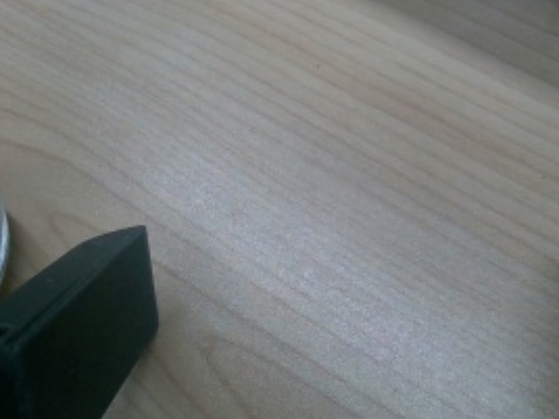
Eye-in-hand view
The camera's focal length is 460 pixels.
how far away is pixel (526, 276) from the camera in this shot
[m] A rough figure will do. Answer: Approximately 0.10 m.
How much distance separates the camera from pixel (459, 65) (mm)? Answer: The camera is 132 mm from pixel (459, 65).
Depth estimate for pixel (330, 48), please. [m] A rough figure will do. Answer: Approximately 0.14 m.
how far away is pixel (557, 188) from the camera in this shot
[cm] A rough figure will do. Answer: It's roughly 11 cm from the lens.
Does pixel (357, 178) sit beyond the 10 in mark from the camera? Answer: No.
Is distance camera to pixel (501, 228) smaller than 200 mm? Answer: Yes.
